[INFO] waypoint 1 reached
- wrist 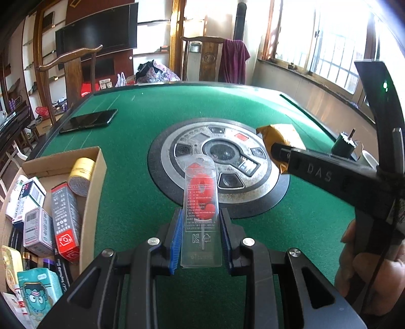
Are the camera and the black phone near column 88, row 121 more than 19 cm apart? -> Yes.
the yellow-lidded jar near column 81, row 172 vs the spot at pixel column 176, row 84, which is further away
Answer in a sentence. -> The more distant is the spot at pixel column 176, row 84.
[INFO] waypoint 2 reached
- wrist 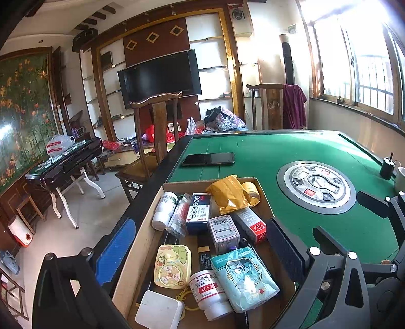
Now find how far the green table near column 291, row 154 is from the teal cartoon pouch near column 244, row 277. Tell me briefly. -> Approximately 43.2 cm.
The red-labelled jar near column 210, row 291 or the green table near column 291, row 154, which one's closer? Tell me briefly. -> Looks like the red-labelled jar.
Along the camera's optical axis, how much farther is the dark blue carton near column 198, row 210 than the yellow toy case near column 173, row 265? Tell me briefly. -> Looks like 7.7 cm.
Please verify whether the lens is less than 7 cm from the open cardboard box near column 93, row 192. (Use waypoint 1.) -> No.
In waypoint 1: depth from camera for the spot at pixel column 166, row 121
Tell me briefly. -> 29.7 cm.
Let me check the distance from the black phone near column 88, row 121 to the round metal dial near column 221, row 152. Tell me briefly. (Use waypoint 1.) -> 30.6 cm or so.
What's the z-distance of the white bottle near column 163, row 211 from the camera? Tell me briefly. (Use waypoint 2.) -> Roughly 25.7 cm.
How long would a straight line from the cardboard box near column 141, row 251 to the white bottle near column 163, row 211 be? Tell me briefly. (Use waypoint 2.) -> Close to 8.3 cm.
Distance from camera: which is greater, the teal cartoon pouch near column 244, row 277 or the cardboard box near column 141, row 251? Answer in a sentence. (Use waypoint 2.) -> I'd go with the cardboard box.
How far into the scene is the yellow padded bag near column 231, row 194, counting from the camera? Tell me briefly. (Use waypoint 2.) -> 23.6 cm from the camera.
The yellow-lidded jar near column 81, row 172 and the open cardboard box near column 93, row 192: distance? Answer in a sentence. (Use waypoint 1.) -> That's roughly 2.9 cm.
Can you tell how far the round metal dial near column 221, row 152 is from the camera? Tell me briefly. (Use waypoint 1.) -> About 23.7 cm.
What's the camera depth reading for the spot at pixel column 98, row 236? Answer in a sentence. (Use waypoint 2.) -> It's 109.2 cm away.
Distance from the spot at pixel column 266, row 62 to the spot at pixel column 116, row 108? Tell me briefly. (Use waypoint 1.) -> Straight line: 187.7 cm.
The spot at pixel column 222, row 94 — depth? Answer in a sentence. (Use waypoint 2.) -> It's roughly 207.1 cm from the lens.
